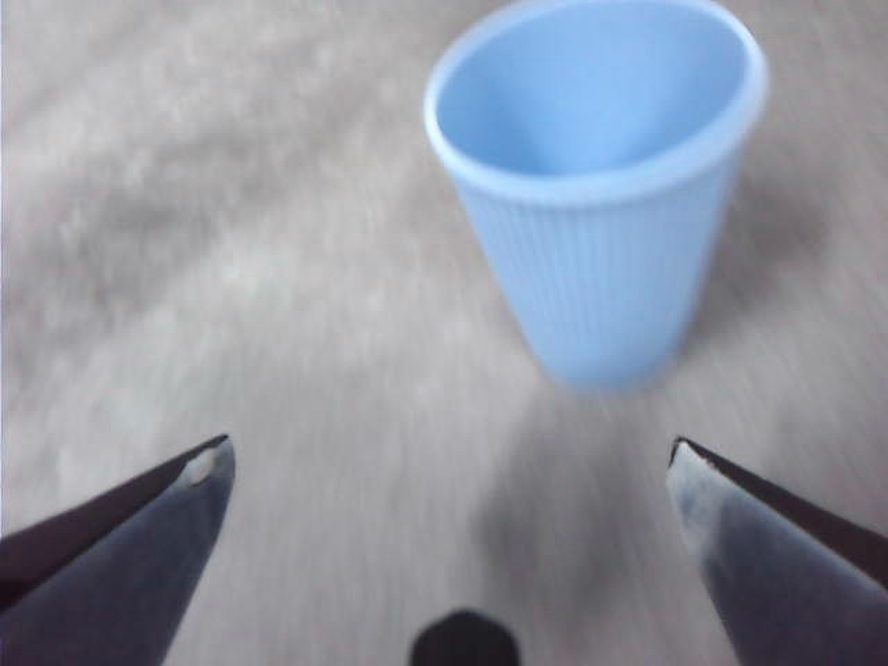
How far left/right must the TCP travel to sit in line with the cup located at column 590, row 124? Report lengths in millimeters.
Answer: right: 45
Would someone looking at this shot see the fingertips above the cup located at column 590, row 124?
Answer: no
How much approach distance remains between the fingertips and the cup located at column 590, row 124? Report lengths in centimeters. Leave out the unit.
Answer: 10.3
